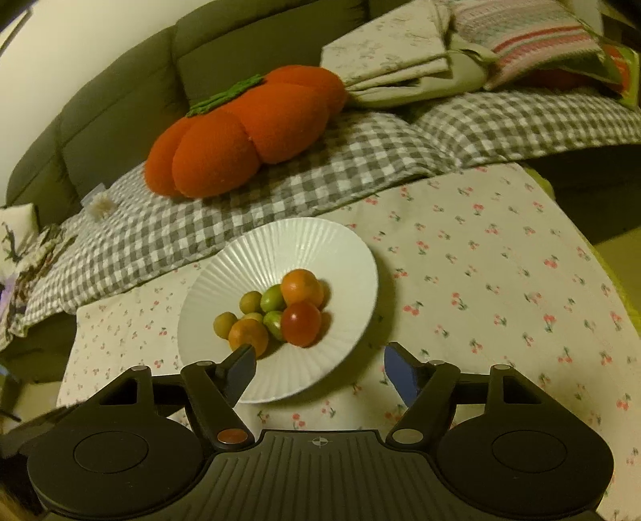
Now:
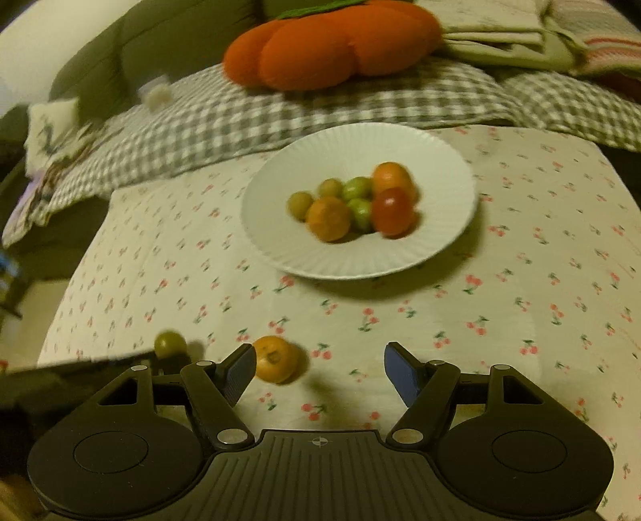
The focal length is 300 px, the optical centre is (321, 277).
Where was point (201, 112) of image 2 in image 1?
[136, 225]
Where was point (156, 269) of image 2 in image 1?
hidden
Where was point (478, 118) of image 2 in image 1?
[388, 181]
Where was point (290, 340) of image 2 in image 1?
hidden
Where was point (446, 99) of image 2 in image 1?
[354, 168]
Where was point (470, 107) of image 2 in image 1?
[379, 170]
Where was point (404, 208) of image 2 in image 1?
[308, 318]
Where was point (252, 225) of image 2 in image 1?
[188, 353]
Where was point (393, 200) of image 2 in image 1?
[296, 316]
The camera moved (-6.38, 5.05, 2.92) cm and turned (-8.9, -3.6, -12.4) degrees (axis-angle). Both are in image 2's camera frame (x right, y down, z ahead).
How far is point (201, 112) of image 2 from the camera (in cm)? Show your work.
In image 1: (136, 225)
Lens distortion: too large to triangulate
Estimated depth ≈ 41.5 cm
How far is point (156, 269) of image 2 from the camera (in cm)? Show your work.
In image 1: hidden, so can't triangulate
Estimated depth ≈ 31.9 cm
